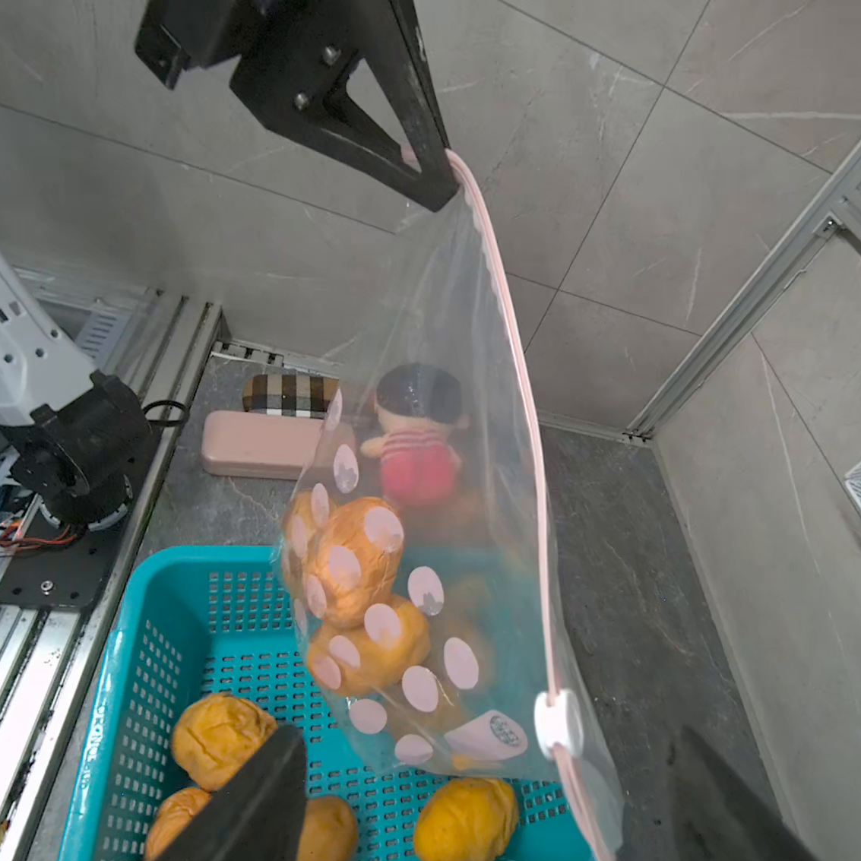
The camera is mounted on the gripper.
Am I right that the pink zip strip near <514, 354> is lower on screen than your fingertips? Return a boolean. False.
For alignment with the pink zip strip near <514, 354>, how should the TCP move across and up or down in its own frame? Shift 0.4 centimetres to the right and 4.5 centimetres up.
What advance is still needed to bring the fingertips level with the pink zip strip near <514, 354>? 8.8 centimetres or so.
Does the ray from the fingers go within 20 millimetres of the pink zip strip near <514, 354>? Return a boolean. False
